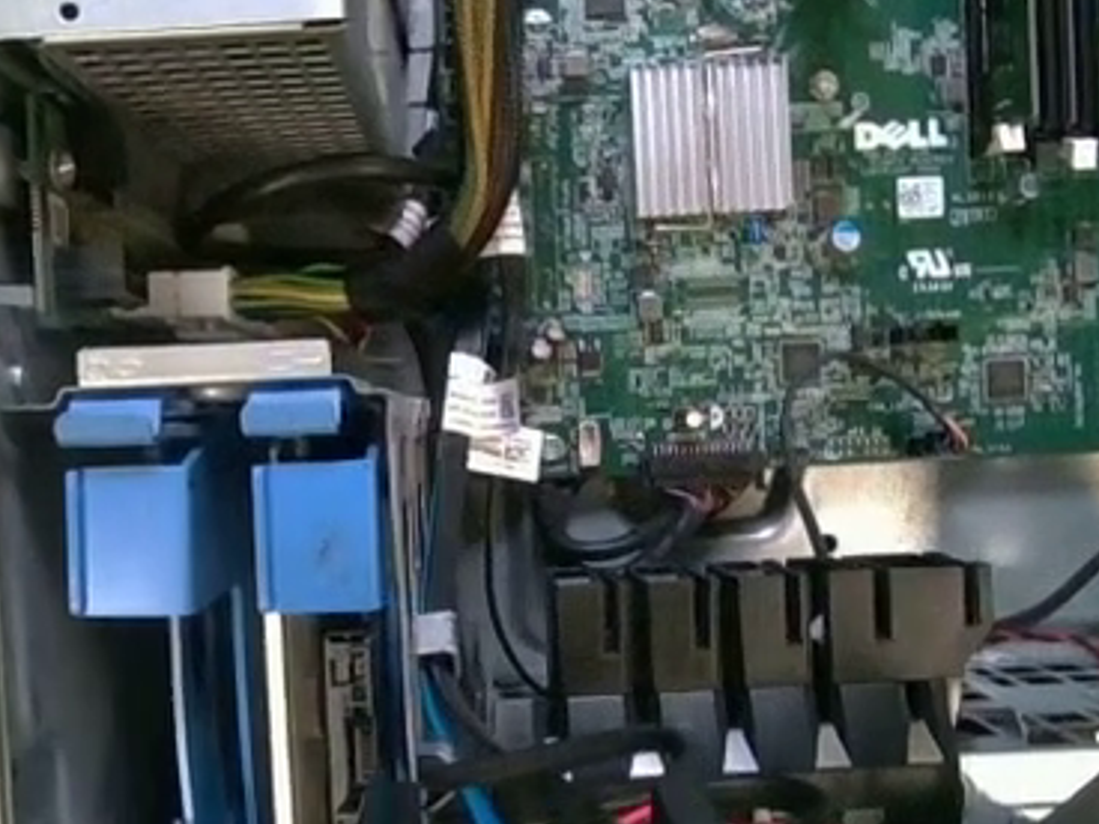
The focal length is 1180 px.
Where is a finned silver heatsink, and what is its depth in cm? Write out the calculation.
Location: (712, 156)
Edges: (707, 57), (715, 215)
Apparent span = √((715 - 707)² + (215 - 57)²) = 158 px
Physical span ≈ 4.5 cm
Distance = focal length × physical span / apparent span = 1180 × 4.5 / 158 = 33.6 cm
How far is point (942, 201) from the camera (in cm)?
33.6
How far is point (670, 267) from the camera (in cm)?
33.8
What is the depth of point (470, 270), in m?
0.28
